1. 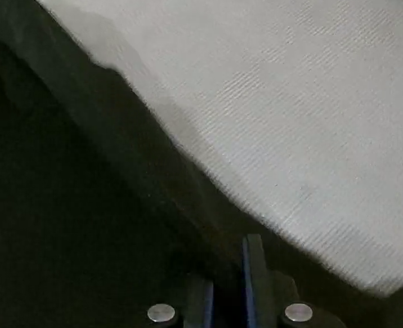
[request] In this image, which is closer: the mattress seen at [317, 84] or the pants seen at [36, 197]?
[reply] Of the pants seen at [36, 197] and the mattress seen at [317, 84], the one nearer the lens is the pants.
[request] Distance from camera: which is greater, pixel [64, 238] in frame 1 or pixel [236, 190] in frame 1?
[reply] Of pixel [64, 238] in frame 1 and pixel [236, 190] in frame 1, the more remote from the camera is pixel [236, 190] in frame 1.
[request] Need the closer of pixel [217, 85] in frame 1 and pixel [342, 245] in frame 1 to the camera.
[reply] Between pixel [217, 85] in frame 1 and pixel [342, 245] in frame 1, the lens is nearest to pixel [342, 245] in frame 1.
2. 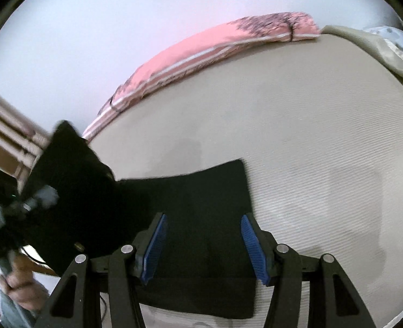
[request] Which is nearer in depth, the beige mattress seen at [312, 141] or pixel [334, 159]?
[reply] The nearer to the camera, of the beige mattress seen at [312, 141] and pixel [334, 159], is pixel [334, 159].
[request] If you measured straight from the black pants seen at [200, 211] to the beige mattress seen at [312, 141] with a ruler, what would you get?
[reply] Measured point to point, the black pants seen at [200, 211] and the beige mattress seen at [312, 141] are 7.1 inches apart.
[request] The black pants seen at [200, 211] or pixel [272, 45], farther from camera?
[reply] For the black pants seen at [200, 211] versus pixel [272, 45], the deeper object is pixel [272, 45].
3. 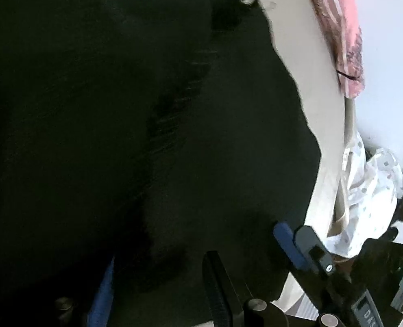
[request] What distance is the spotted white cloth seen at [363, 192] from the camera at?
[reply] Judging by eye, the spotted white cloth seen at [363, 192] is 37.6 inches from the camera.
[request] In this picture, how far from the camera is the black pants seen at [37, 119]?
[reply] From the lens, the black pants seen at [37, 119] are about 3.1 inches away.
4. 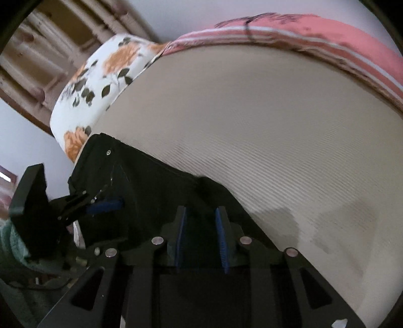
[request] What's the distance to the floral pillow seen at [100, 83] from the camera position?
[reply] The floral pillow seen at [100, 83] is at a depth of 17.9 inches.
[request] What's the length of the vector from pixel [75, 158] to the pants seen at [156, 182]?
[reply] The segment joining pixel [75, 158] and the pants seen at [156, 182] has a length of 21.6 inches.
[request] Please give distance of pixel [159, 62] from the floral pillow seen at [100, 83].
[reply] distance from pixel [159, 62] to the floral pillow seen at [100, 83] is roughly 10.1 inches
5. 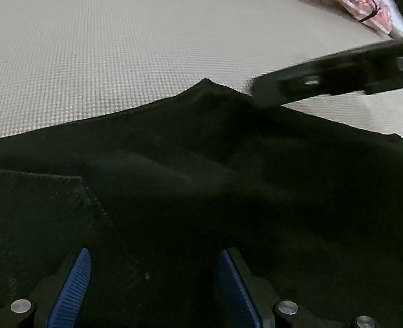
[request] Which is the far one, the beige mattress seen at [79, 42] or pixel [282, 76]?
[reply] Of the pair the beige mattress seen at [79, 42] and pixel [282, 76], the one farther out is the beige mattress seen at [79, 42].
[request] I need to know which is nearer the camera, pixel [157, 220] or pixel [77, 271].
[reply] When pixel [157, 220] and pixel [77, 271] are compared by distance to the camera, the closer is pixel [77, 271].
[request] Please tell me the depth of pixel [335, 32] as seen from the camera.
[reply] The range from the camera to pixel [335, 32] is 15.7 inches.
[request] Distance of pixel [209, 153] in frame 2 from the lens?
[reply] Pixel [209, 153] in frame 2 lies at roughly 10.3 inches from the camera.
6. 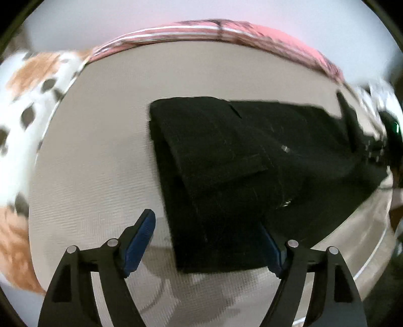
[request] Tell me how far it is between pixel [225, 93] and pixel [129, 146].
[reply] Measured in 3D, the distance from pixel [225, 93] to pixel [129, 146] is 7.2 inches.
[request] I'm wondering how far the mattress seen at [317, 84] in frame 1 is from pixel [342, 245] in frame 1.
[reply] The real-world distance between pixel [342, 245] in frame 1 and the mattress seen at [317, 84] in frame 1 is approximately 4.5 inches.
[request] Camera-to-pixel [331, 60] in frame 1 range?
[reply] Pixel [331, 60] in frame 1 lies at roughly 9.3 inches from the camera.
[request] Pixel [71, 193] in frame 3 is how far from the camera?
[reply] In camera coordinates, pixel [71, 193] in frame 3 has a depth of 3.6 inches.
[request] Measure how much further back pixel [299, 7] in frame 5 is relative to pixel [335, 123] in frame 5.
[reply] Pixel [299, 7] in frame 5 sits deeper in the scene than pixel [335, 123] in frame 5, by 6.4 inches.
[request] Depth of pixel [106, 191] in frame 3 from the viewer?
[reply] The scene depth at pixel [106, 191] in frame 3 is 4.2 inches.
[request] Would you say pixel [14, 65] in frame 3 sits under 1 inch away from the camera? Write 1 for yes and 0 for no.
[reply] 0
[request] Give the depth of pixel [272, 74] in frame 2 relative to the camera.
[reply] The depth of pixel [272, 74] in frame 2 is 11.0 inches.
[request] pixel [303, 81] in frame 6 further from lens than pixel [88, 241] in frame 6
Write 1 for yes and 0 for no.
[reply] 1
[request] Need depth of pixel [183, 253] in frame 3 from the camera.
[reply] The z-distance from the camera to pixel [183, 253] in frame 3 is 5.5 inches.
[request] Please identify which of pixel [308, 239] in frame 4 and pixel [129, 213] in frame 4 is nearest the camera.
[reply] In the comparison between pixel [308, 239] in frame 4 and pixel [129, 213] in frame 4, the closer to the camera is pixel [308, 239] in frame 4.
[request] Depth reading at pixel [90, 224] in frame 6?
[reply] Seen from the camera, pixel [90, 224] in frame 6 lies at a depth of 5.5 inches.
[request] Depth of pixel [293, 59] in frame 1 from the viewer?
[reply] The camera sees pixel [293, 59] in frame 1 at a depth of 9.6 inches.
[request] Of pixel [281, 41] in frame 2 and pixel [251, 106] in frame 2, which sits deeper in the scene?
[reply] Checking pixel [281, 41] in frame 2 against pixel [251, 106] in frame 2, the farther from the camera turns out to be pixel [281, 41] in frame 2.
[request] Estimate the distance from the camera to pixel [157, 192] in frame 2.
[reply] In camera coordinates, pixel [157, 192] in frame 2 has a depth of 10.5 inches.
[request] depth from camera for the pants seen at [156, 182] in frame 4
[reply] The range from the camera to the pants seen at [156, 182] in frame 4 is 7.8 inches.
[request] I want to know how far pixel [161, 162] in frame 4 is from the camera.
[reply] The depth of pixel [161, 162] in frame 4 is 8.4 inches.
